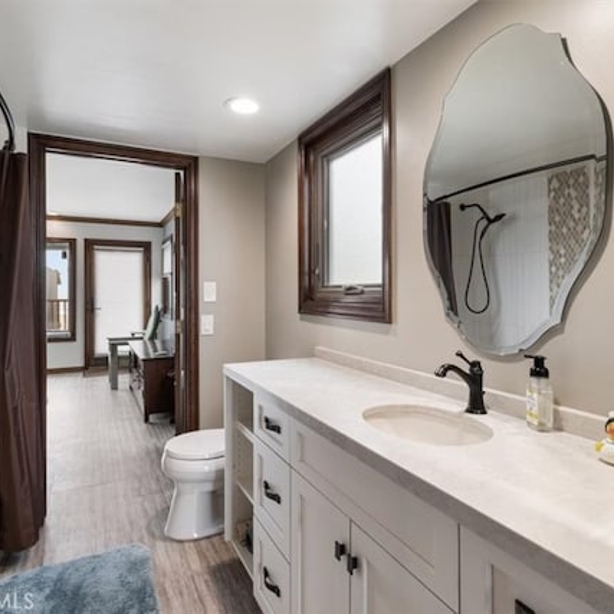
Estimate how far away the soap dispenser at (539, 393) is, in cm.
115.9
